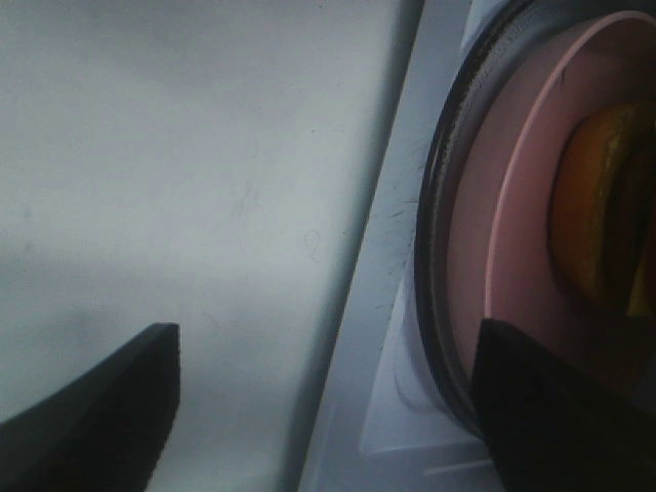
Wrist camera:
To be level with the pink plate at pixel (513, 204), the gripper must still advance 12.8 centimeters.
The straight-line distance between the gripper tips and the dark-rimmed turntable at pixel (437, 265) is 9.7 centimeters.
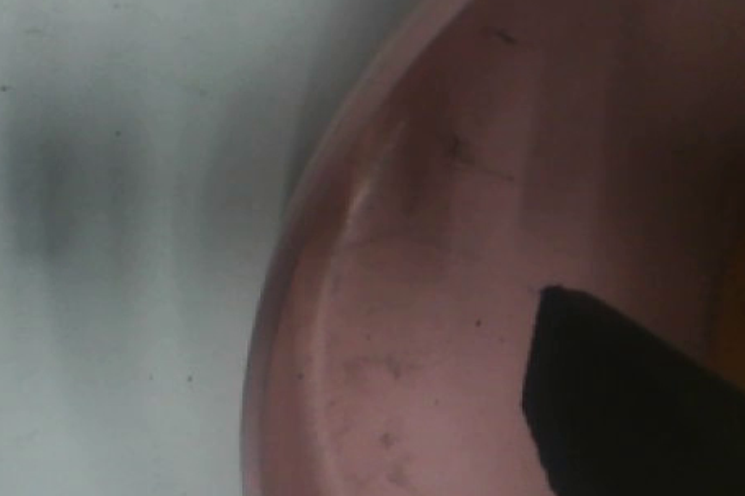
To be level with the pink plate at pixel (514, 189), the gripper must still advance 3.8 centimeters.
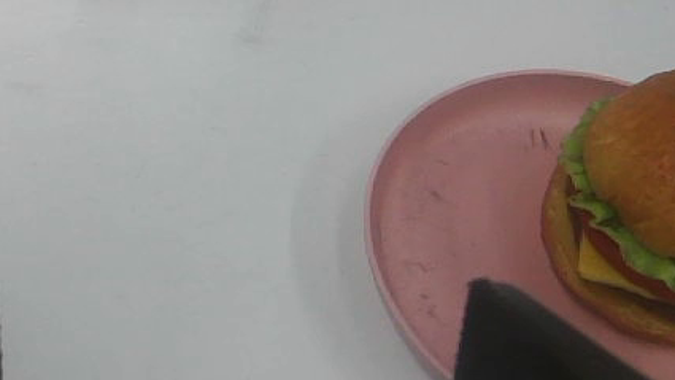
To be level with the round pink plate at pixel (466, 201), the gripper must still advance 27.5 centimeters.
